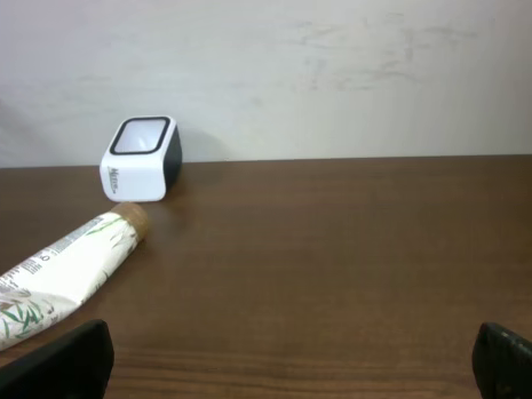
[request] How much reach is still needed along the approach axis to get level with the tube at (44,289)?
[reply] Approx. 18.9 cm.
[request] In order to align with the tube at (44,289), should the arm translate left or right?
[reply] Left.
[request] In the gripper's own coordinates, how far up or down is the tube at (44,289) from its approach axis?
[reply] Down: 13.1 cm.
